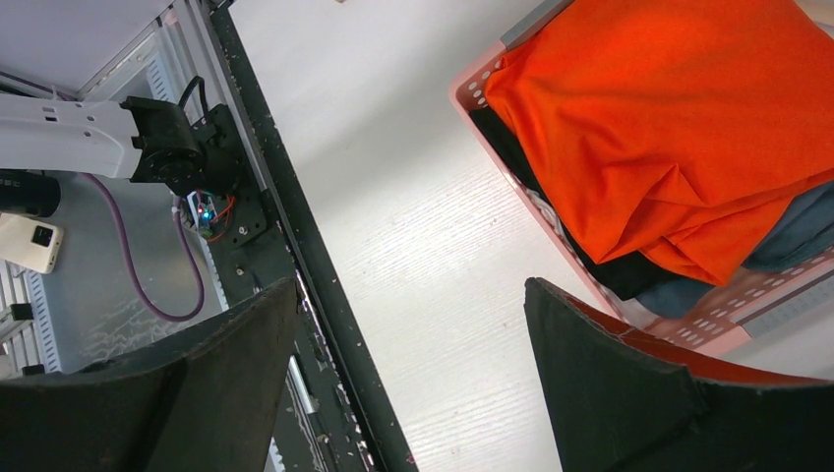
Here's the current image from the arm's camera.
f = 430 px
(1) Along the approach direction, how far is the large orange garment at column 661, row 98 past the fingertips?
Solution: About 0.182 m
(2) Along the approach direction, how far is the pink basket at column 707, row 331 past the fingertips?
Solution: About 0.061 m
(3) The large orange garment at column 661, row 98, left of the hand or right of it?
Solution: Right
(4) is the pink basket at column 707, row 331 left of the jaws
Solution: No
